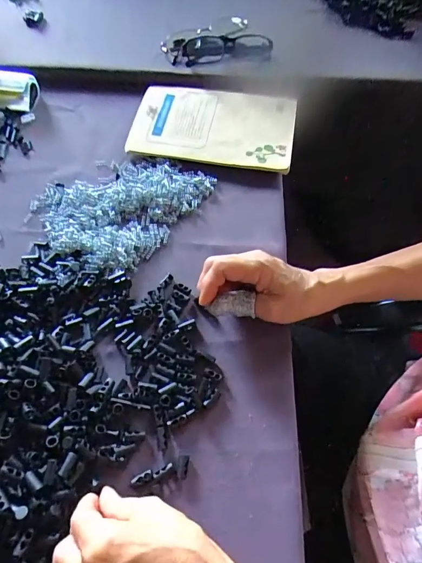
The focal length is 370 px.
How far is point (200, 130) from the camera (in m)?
0.47
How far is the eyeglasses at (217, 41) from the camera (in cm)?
52.5
